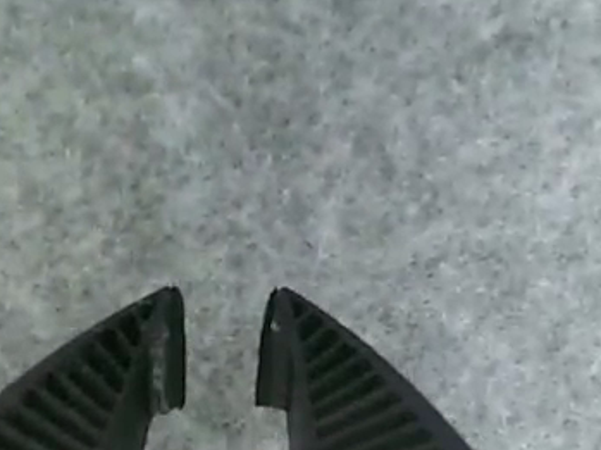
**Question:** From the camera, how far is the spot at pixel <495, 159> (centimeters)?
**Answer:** about 13.4 cm

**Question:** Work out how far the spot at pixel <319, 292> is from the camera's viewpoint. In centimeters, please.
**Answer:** about 13.2 cm

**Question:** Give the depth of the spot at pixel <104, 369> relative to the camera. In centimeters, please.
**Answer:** about 10.5 cm

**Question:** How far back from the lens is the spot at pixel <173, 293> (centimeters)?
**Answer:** about 12.3 cm

